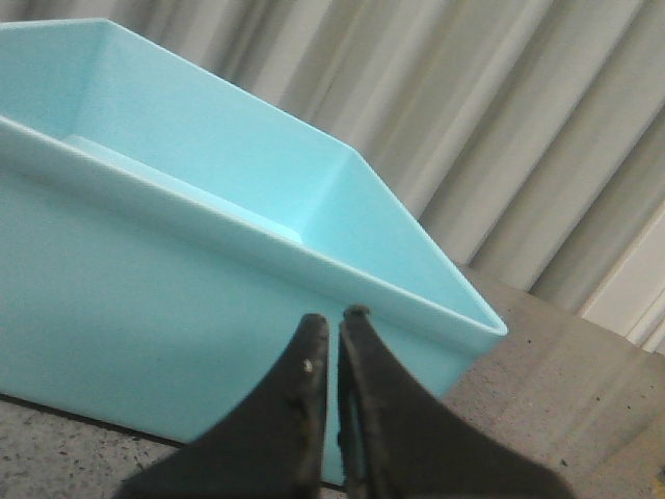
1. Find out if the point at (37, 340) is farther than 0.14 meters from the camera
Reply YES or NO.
YES
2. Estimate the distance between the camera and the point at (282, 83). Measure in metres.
About 0.605 meters
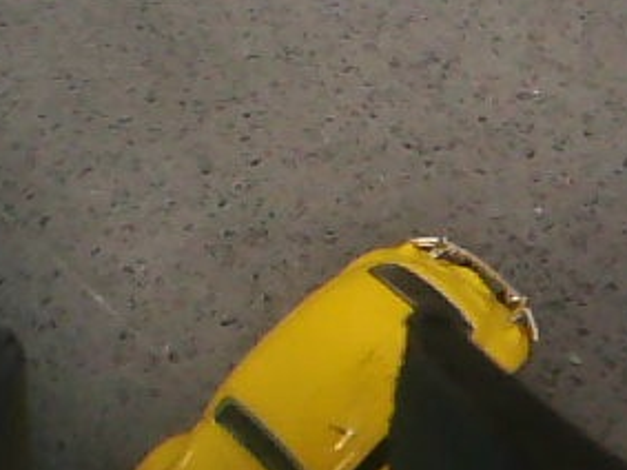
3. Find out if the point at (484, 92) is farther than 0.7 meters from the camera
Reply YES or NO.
NO
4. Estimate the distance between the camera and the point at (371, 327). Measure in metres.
About 0.246 meters
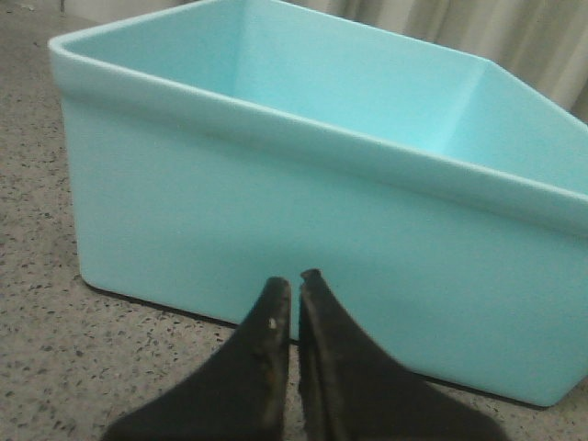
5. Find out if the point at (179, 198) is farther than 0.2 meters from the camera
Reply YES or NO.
NO
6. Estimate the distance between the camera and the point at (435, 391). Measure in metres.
About 0.063 meters
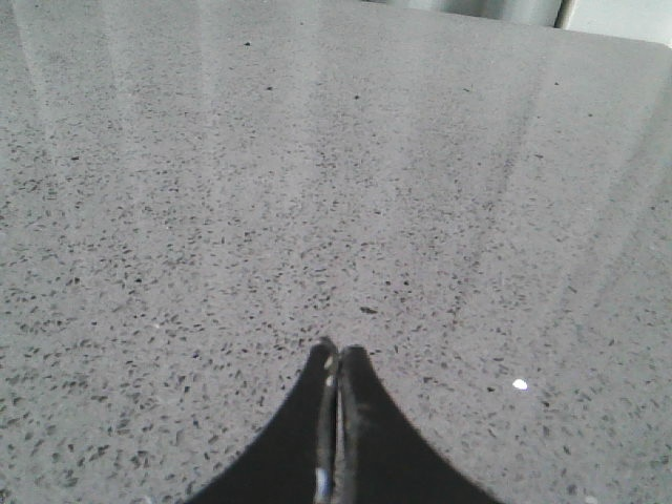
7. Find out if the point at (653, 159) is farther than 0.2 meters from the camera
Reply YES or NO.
YES
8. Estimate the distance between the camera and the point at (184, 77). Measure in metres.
About 0.350 meters
